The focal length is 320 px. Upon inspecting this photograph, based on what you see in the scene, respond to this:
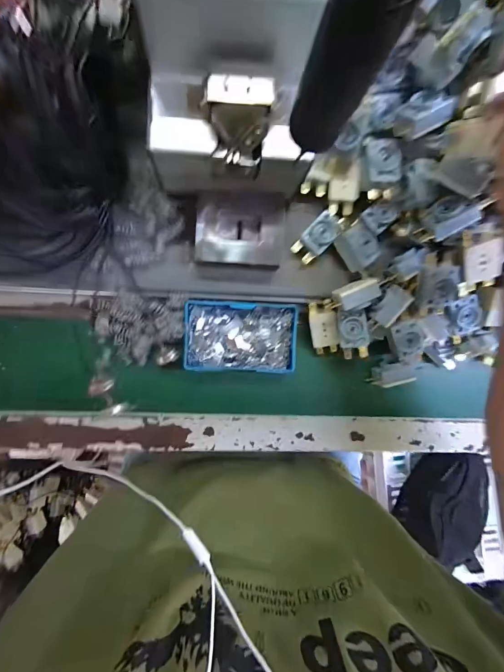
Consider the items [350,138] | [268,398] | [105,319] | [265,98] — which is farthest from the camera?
[268,398]

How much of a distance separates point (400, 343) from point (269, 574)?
9.93 inches

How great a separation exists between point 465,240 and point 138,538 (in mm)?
386

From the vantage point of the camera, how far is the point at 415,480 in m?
0.597

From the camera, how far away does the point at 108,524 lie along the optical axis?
273 mm

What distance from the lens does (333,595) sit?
0.249m

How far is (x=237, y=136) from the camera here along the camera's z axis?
241 millimetres

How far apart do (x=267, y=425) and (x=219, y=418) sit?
0.053 meters

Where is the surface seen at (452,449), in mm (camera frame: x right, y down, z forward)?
(229, 131, 385)

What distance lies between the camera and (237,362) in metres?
0.345

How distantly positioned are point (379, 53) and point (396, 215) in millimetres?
180

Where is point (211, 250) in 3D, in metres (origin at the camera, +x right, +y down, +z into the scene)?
(-0.038, -0.080, 0.297)

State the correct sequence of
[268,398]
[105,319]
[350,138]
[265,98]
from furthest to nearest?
[268,398] → [105,319] → [350,138] → [265,98]

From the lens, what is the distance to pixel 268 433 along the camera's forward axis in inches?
14.15

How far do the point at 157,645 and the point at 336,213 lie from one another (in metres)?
0.364

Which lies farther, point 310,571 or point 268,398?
point 268,398

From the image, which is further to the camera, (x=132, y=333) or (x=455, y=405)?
(x=455, y=405)

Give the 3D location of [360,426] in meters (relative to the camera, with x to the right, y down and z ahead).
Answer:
(0.121, 0.102, 0.371)

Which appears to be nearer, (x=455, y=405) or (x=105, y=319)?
(x=105, y=319)

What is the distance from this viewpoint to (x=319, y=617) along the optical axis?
0.231m

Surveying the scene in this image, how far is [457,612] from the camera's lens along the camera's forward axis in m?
0.235

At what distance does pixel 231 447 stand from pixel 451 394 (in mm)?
264

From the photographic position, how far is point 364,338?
0.328m
